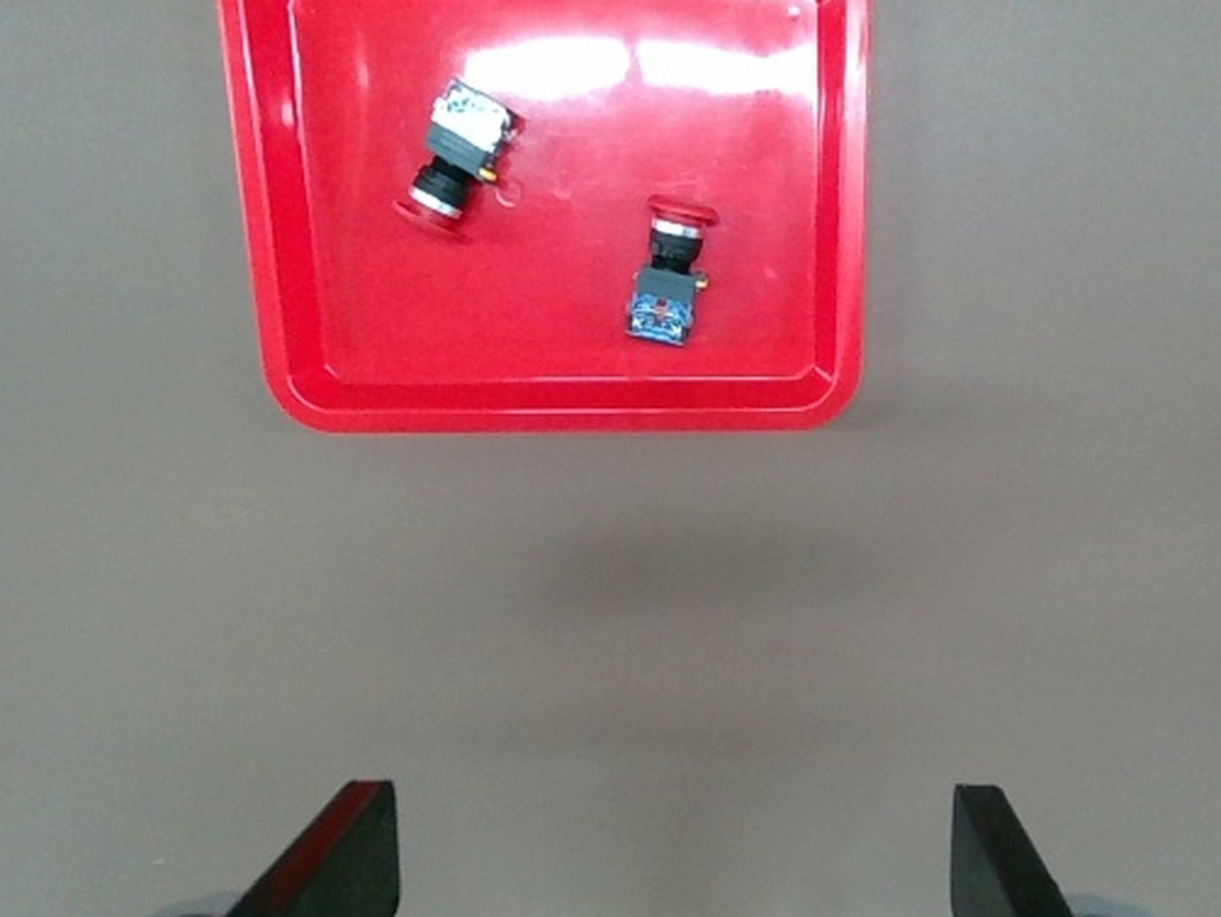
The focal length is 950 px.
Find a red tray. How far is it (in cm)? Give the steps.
Location: (677, 59)
Edge pixels: (242, 175), (864, 175)
Apparent size = 864 - 242 = 622 px
Physical size ~ 33.2 cm
Distance from the camera = focal length * physical size / apparent size = 950 * 33.2 / 622 = 50.7 cm
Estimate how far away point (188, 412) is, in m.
0.555
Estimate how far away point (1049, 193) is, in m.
0.535
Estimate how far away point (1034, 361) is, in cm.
55.9
